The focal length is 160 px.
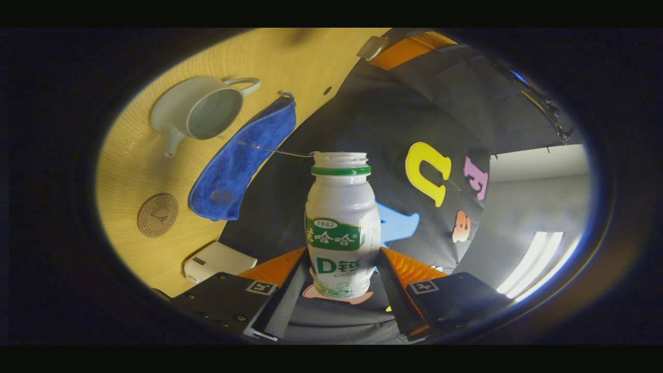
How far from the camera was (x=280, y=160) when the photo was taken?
48.8 centimetres

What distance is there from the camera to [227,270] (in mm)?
294

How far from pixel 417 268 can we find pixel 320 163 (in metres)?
0.111

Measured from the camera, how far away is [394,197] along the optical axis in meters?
0.556

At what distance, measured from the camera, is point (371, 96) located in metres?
0.514

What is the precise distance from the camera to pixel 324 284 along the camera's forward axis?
0.123 metres

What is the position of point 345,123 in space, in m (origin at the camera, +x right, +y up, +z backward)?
(0.051, 0.330, -0.532)

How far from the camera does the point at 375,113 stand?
532 millimetres

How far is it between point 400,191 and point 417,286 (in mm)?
538

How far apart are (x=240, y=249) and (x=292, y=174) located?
360mm

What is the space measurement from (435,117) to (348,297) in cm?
81.1

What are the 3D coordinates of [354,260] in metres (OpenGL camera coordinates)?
(0.017, -0.052, -0.109)

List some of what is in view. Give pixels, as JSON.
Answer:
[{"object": "white water bottle", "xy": [339, 228]}, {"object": "teapot lid", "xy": [372, 47]}]

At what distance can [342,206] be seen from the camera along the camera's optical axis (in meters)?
0.098

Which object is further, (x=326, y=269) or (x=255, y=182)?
(x=255, y=182)

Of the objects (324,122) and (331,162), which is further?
(324,122)

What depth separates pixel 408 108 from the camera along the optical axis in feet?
1.663

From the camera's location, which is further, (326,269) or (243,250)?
(243,250)
